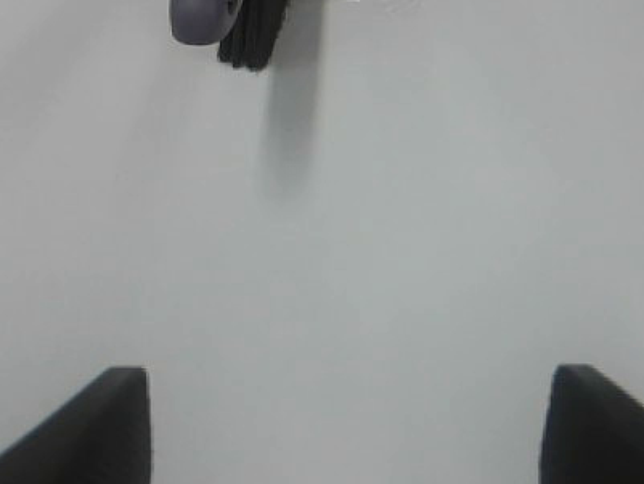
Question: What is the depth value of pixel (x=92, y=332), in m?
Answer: 0.400

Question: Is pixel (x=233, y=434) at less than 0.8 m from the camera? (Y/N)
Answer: Y

